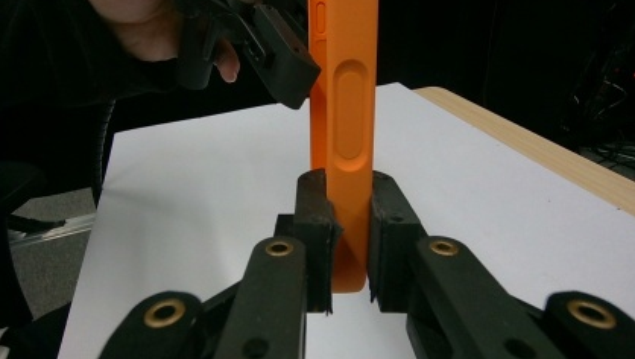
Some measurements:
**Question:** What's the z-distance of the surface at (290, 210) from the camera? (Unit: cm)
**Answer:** 34.3

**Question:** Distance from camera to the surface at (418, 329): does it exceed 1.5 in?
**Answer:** yes

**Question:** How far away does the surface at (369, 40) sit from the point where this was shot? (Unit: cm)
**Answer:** 7.5

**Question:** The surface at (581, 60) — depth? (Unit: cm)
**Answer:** 132.2

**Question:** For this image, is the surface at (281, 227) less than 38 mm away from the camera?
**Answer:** no

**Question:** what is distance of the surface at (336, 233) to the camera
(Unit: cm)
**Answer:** 8.2

